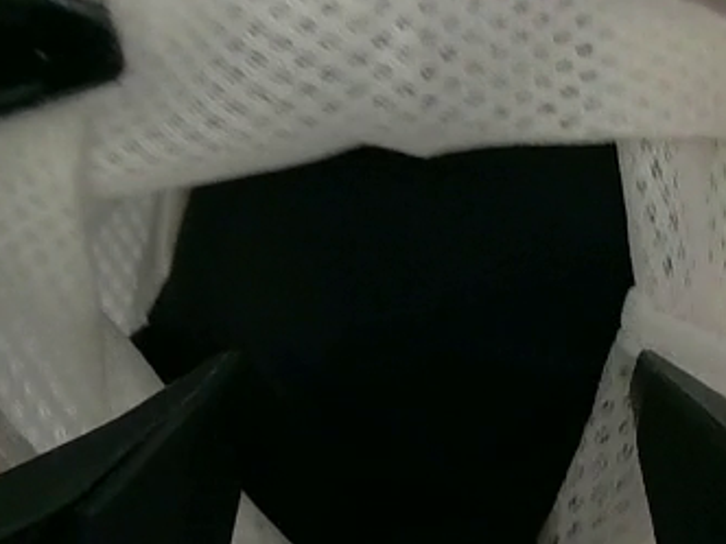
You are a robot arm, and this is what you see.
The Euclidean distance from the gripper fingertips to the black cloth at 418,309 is 1.3 centimeters.
